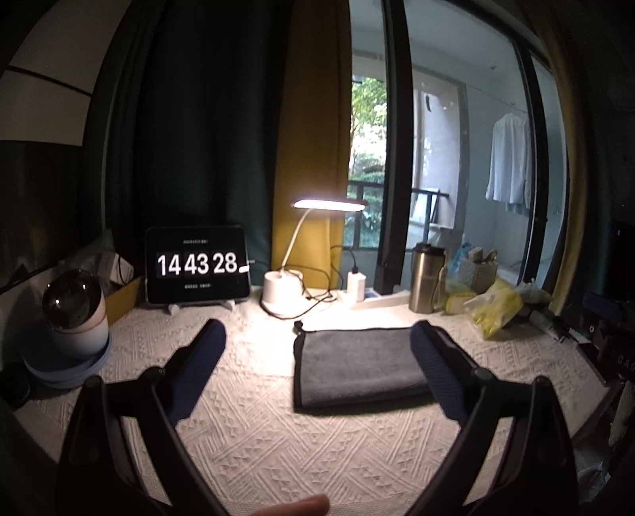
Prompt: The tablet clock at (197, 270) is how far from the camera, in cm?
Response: 50.8 cm

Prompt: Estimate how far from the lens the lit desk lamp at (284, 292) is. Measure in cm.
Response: 54.1 cm

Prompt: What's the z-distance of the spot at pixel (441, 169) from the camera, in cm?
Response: 229.0 cm

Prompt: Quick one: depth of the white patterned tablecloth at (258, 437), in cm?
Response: 21.5 cm

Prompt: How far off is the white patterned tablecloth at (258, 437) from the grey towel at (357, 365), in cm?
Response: 19.0 cm

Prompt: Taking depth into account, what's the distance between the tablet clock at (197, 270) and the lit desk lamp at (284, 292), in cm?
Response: 20.8 cm

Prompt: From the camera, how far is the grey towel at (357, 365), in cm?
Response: 34.9 cm

